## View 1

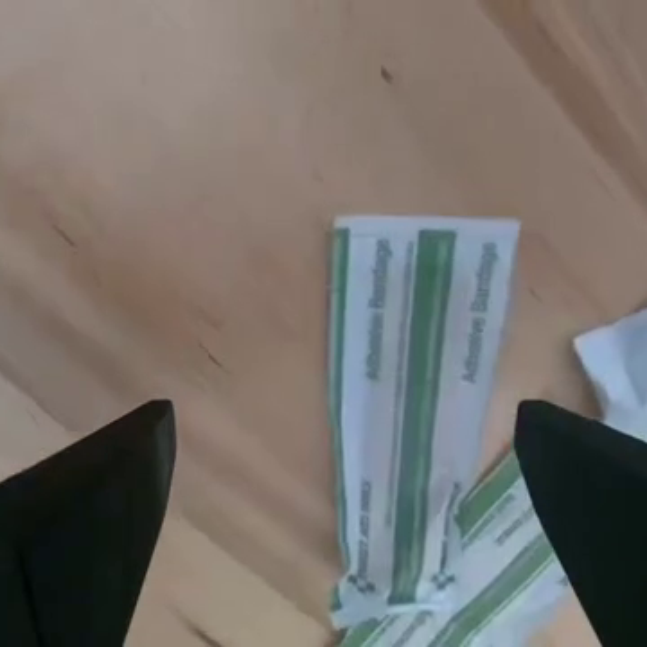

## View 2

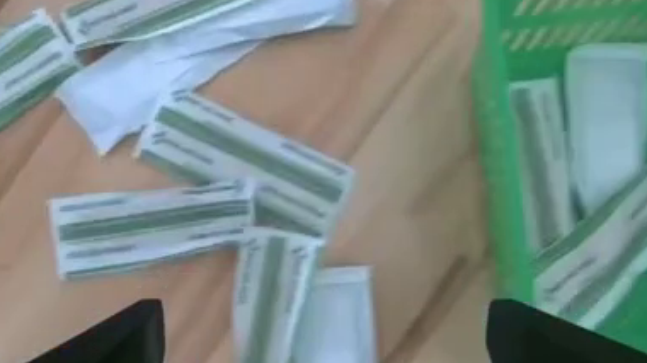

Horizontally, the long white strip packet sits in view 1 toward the right.
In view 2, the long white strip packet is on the left.
